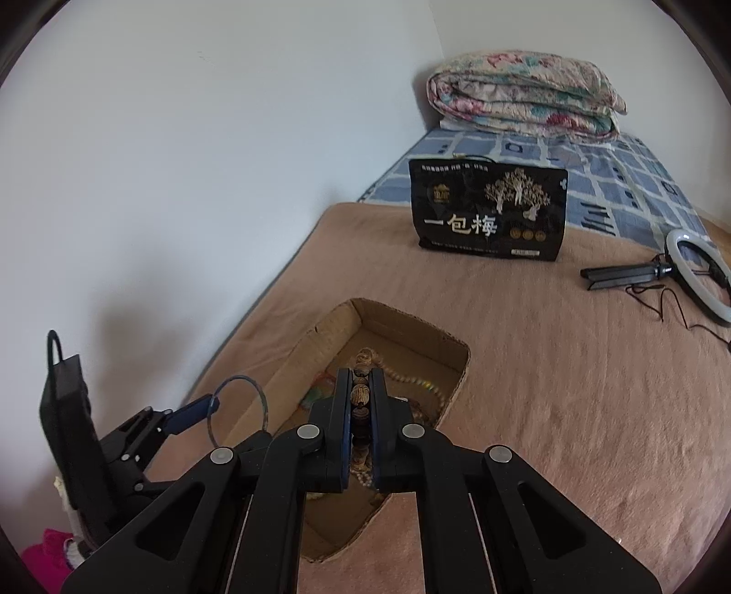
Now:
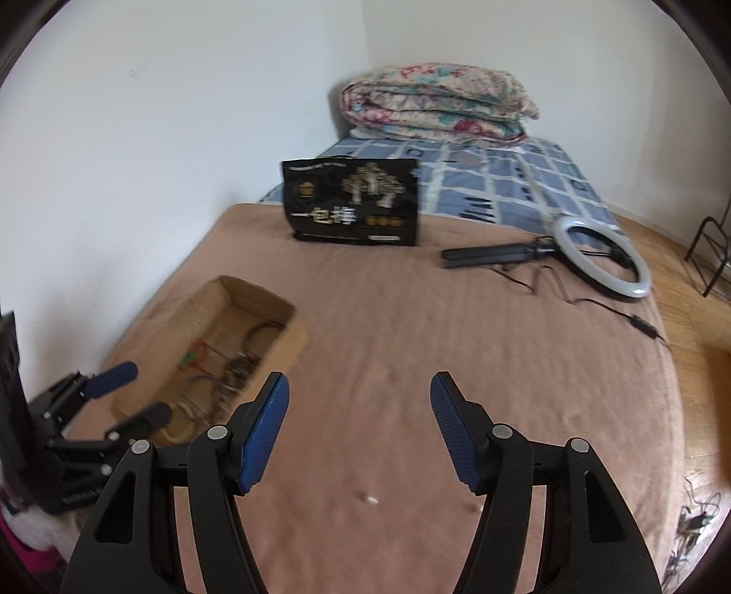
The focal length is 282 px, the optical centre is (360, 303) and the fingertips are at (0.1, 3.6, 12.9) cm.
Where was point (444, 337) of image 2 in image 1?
[597, 370]
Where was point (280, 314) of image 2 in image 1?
[432, 346]
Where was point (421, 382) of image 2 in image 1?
[582, 421]
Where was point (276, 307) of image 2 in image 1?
[427, 338]
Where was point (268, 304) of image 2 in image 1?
[415, 333]
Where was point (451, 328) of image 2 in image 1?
[601, 359]
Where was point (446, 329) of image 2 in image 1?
[598, 360]
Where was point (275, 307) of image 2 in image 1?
[426, 338]
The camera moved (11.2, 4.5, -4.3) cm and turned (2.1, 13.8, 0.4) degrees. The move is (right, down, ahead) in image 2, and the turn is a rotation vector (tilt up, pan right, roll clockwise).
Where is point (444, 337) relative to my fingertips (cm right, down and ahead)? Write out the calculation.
In image 1: (597, 370)
Lens distortion: too large to triangulate
Depth ≈ 33.6 cm
Right of the camera ≈ 10.4 cm
Down from the camera ≈ 4.2 cm
Offset = (right, down, depth) - fingertips = (10.4, 4.2, 33.6) - (0.1, 3.6, 12.9) = (10.3, 0.6, 20.7) cm
Would the fingertips close on that exact spot? no
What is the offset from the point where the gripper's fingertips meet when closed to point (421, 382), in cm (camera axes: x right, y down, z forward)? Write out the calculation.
In image 1: (582, 421)
Lens distortion: too large to triangulate
Depth ≈ 30.0 cm
Right of the camera ≈ 6.9 cm
Down from the camera ≈ 8.8 cm
Offset = (right, down, depth) - fingertips = (6.9, 8.8, 30.0) - (0.1, 3.6, 12.9) = (6.8, 5.2, 17.1) cm
Would the fingertips close on that exact spot? no
